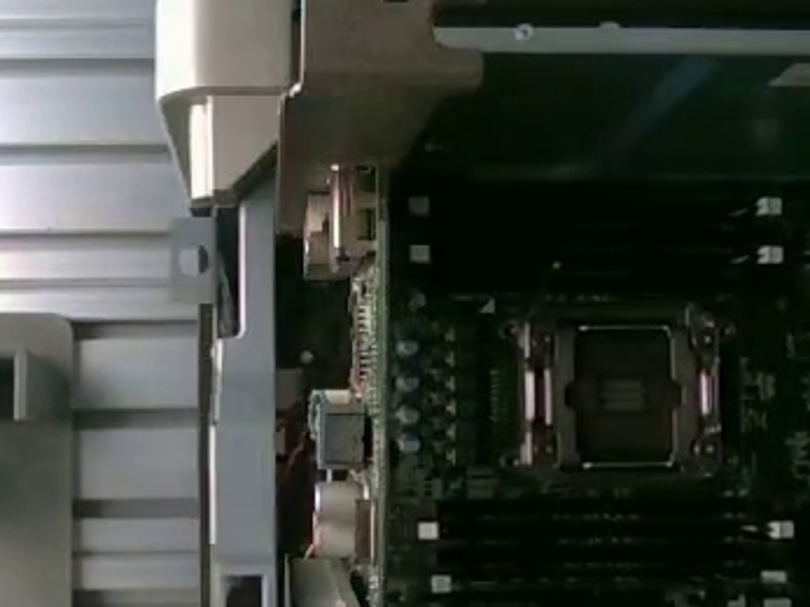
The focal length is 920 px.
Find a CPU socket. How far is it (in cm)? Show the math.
Location: (617, 374)
Edges: (524, 393), (718, 389)
Apparent span = sqrt((718 - 524)**2 + (393 - 389)**2) = 194 px
Actual span ~ 8.4 cm
Distance = focal length * actual span / apparent span = 920 * 8.4 / 194 = 39.8 cm
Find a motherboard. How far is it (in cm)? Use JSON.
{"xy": [654, 577], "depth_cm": 38.9}
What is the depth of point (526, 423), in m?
0.389
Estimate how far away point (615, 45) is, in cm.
24.8
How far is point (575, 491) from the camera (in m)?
0.390
